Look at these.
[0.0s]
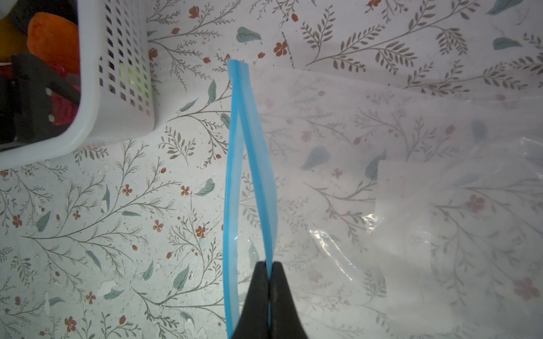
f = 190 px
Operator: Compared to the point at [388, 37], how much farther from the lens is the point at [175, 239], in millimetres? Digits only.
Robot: 31
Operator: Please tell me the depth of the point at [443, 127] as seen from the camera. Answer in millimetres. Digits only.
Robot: 184
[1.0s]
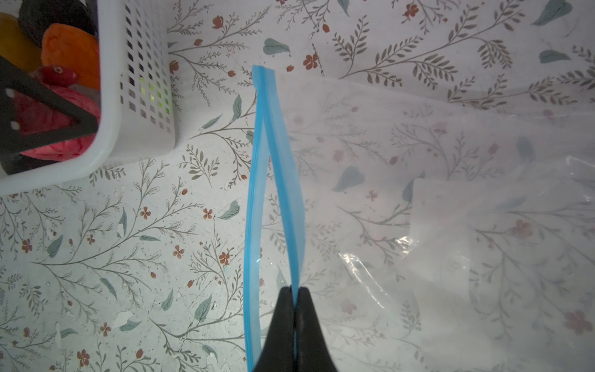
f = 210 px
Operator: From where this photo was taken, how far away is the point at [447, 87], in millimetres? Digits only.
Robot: 197
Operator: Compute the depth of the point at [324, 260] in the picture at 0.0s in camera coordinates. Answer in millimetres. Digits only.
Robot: 197
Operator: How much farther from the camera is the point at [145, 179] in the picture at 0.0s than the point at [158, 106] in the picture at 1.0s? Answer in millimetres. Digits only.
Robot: 39
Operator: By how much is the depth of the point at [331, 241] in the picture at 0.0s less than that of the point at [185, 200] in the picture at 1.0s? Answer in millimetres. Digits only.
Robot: 44
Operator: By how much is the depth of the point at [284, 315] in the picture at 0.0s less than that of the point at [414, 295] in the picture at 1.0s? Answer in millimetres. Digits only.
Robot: 128
